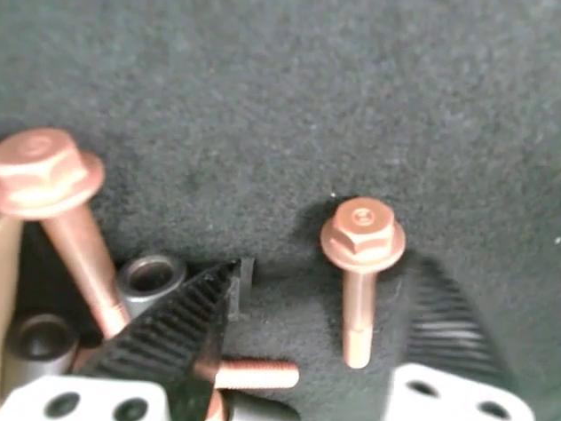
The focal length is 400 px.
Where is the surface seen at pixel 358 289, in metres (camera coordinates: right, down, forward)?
(0.024, 0.024, 0.124)

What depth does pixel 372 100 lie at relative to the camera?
101 mm

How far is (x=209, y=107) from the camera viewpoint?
0.10 metres

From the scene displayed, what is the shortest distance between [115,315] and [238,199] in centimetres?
5.3

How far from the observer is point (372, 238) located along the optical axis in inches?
4.23

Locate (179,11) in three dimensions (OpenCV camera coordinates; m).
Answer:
(-0.022, -0.044, 0.087)

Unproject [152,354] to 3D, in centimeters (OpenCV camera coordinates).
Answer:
(-2.8, 3.1, 8.8)

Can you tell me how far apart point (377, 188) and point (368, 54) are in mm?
38

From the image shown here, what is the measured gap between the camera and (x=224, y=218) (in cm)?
11.9

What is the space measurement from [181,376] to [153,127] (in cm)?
5.9

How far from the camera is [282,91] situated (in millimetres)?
98

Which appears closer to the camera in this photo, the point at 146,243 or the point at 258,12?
the point at 258,12

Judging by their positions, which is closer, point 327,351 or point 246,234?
point 246,234

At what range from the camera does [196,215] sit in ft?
0.39

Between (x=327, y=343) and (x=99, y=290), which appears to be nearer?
(x=99, y=290)

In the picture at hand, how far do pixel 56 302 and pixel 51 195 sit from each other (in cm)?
5.1

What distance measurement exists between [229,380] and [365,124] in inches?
4.24

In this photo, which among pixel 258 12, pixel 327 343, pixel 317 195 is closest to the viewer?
pixel 258 12

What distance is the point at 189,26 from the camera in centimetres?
8.9

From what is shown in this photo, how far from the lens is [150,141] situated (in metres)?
0.10

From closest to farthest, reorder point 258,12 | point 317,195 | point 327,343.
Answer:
point 258,12 → point 317,195 → point 327,343

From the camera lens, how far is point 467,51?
0.312 feet

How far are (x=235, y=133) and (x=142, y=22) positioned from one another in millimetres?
33
